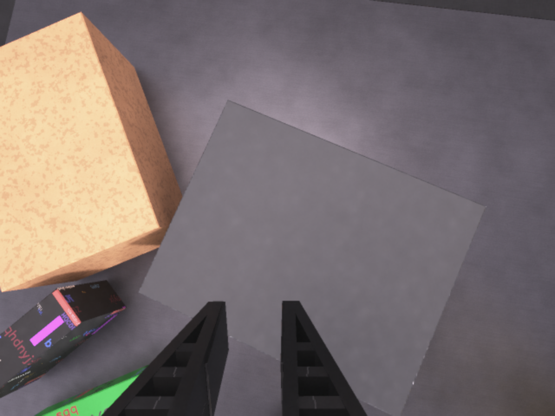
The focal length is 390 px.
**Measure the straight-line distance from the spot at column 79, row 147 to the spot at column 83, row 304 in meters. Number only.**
0.115

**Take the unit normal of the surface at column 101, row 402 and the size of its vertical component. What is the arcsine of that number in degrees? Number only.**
90

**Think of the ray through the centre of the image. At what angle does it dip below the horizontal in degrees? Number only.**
83

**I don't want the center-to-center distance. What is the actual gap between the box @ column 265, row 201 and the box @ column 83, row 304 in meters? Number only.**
0.050

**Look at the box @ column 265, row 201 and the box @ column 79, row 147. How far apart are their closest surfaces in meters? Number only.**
0.004

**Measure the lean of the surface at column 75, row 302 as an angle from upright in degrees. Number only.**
0

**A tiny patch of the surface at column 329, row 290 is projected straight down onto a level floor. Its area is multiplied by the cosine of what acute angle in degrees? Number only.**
0

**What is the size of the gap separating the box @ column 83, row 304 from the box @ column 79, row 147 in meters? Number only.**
0.009

